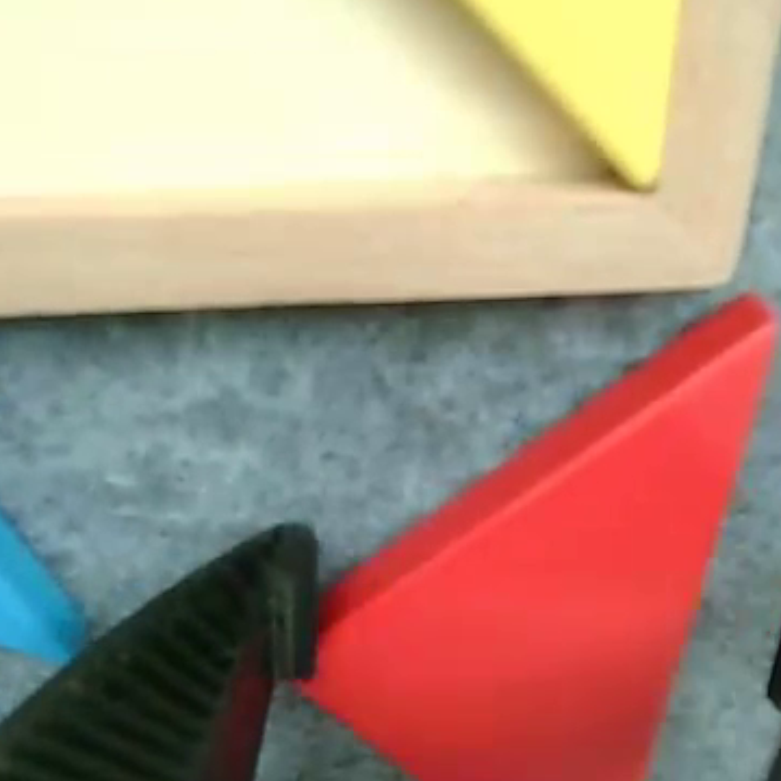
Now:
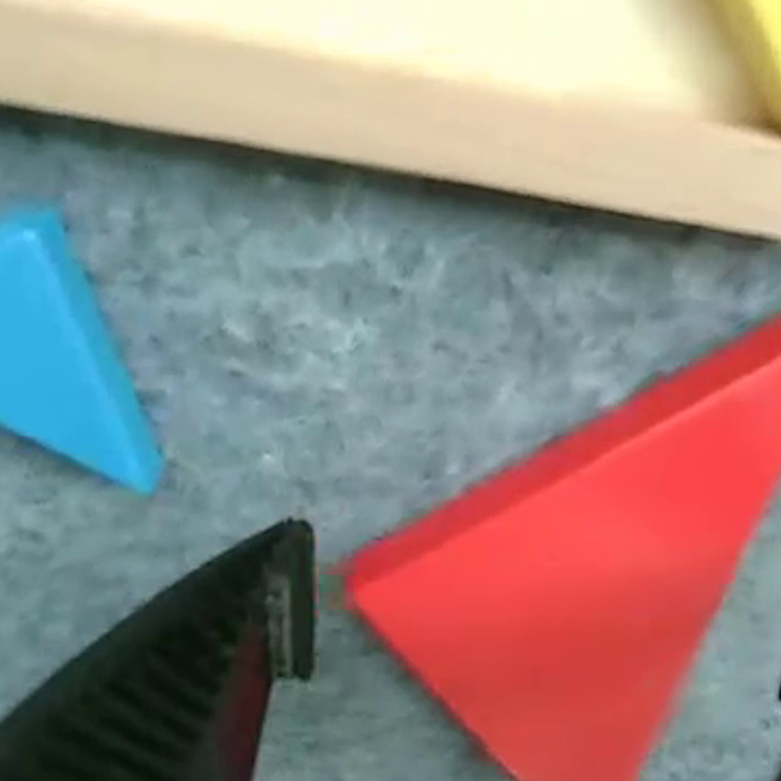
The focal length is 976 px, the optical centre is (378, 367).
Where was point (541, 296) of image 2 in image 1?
[420, 386]
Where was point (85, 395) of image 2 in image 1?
out of view
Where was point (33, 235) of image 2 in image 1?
out of view
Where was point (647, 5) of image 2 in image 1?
[437, 85]
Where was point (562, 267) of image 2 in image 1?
[434, 354]
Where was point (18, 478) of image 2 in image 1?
out of view
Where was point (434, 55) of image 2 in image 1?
[233, 180]
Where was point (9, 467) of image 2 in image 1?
out of view
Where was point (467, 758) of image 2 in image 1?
out of view
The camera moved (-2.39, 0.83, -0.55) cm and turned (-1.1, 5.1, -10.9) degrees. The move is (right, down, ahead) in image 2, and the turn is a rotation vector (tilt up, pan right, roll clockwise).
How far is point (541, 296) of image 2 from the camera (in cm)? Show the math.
Match in image 1: (420, 386)
Lens distortion: small
With the camera's turn undone = (420, 386) rotated by (1.1, -5.1, 10.9) degrees = (331, 367)
Shift in x = 331 - 541 = -210 px
Pixels from centre = 331 - 378 = -47 px
Depth = (focal length * move right - pixels from centre * move ahead) / shift = (976 * (-2.39) - (-47) * (-0.55)) / (-210) = (-2332.64 - 25.85) / (-210) = -2358.49 / (-210) = 11.2 cm
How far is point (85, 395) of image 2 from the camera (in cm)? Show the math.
Match in image 1: out of view, so can't triangulate
Estimated depth: about 10.7 cm
